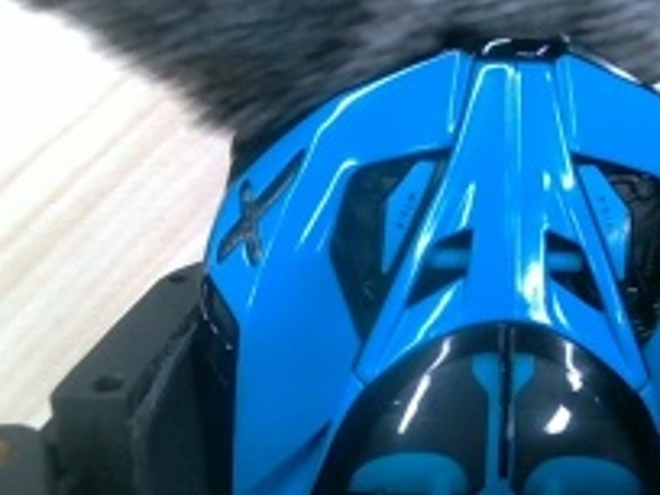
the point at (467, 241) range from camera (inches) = 3
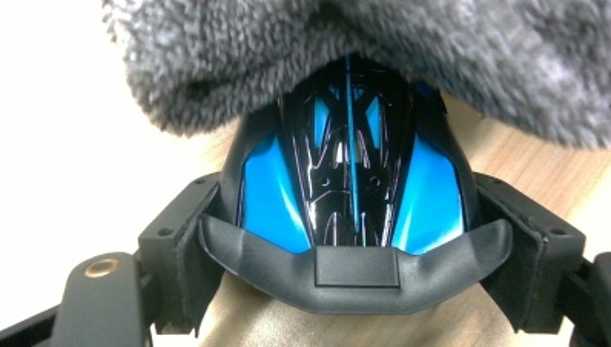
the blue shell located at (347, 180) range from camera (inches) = 3
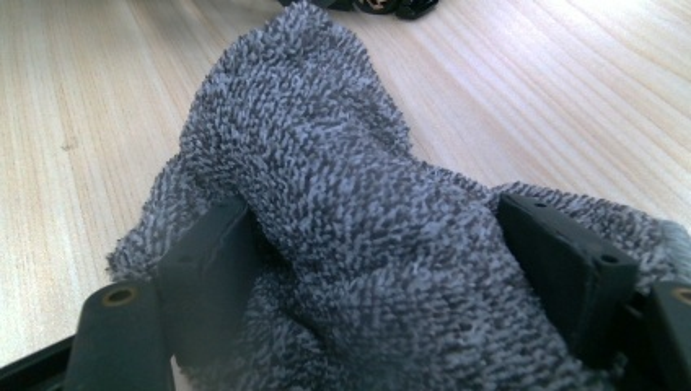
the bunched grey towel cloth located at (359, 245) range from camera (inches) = 3
